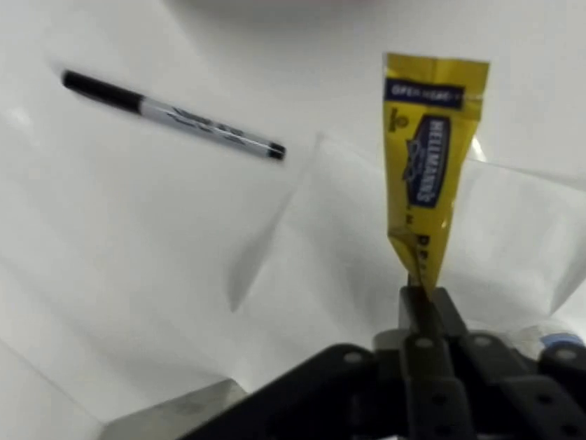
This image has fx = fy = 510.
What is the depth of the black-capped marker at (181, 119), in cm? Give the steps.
Real span ≈ 14.6 cm
Endpoints: (61, 77), (285, 156)
Span in pixels = √((285 − 61)² + (156 − 77)²) = 238 px
Distance from the camera = focal length × real span / span in pixels = 510 × 14.6 / 238 = 31.3 cm
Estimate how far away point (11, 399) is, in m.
0.452
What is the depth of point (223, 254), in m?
0.374
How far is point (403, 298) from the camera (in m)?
0.160
